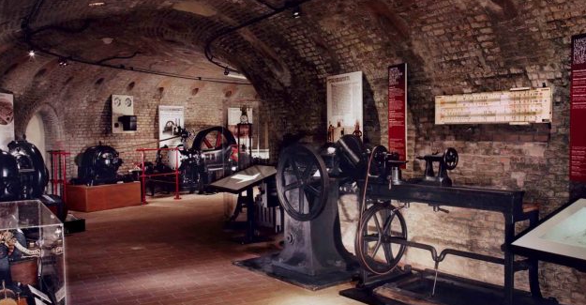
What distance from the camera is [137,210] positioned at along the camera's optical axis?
1233 cm

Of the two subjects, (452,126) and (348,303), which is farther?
(452,126)

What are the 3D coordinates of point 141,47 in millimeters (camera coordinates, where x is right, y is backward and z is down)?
(-3477, -12355, -2406)

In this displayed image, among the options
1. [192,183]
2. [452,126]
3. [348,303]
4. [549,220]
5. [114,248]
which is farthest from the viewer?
[192,183]

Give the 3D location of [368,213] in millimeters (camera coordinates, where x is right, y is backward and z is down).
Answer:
(796, -5636, 638)

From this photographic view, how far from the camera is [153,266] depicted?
7159mm

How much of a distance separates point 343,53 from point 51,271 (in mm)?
4953

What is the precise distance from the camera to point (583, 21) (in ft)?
16.2

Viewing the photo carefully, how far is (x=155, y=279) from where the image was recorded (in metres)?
6.53

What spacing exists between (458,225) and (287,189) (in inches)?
82.9

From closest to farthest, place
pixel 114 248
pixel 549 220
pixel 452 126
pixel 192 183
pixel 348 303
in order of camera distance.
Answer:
pixel 549 220 < pixel 348 303 < pixel 452 126 < pixel 114 248 < pixel 192 183

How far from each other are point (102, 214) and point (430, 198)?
850 centimetres

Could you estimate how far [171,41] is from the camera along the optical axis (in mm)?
11341

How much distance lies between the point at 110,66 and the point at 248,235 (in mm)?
7777

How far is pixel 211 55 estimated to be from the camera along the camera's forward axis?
37.0ft

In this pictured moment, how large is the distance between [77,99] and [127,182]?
335cm

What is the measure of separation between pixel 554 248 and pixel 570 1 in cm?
239

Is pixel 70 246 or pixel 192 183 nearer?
pixel 70 246

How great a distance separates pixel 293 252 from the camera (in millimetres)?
6806

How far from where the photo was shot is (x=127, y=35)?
1109 cm

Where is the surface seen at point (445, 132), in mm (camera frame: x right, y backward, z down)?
(1889, -6603, -243)

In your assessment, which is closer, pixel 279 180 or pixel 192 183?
pixel 279 180

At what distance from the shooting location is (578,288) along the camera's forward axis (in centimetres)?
527
